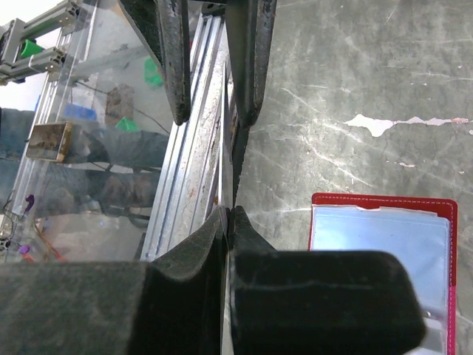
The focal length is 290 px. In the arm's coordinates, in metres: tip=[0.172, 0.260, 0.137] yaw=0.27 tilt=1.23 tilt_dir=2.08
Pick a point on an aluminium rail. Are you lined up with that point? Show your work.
Aluminium rail: pixel (185, 186)
Where the gripper would land if lowered vertically: (314, 227)
Offset right in the picture ≈ -0.159 m
Offset up in the picture ≈ 0.058 m
Picture right, in the arm's axes = (cos(yaw), sin(yaw)) = (cos(0.27), sin(0.27)) = (0.964, 0.267)
Picture up, in the arm's axes = (-sin(yaw), cos(yaw)) = (-0.267, 0.964)
Move = offset right · picture right + offset up · picture up = -0.159 · (0.964, 0.267) + 0.058 · (-0.267, 0.964) = (-0.169, 0.013) m
New position = tip + move = (0.172, 0.260) + (-0.169, 0.013) = (0.003, 0.273) m
Length of the move = √((-0.169)² + 0.013²) = 0.169 m
Lined up (within 0.02 m)? 0.169 ≥ 0.02, so no
